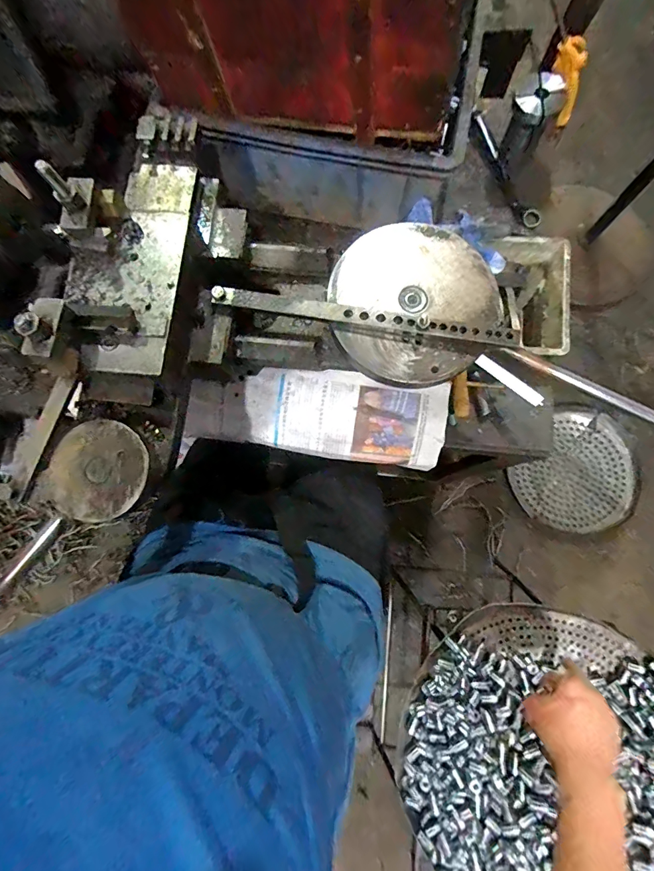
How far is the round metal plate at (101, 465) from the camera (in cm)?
39.8
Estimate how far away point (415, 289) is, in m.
0.444
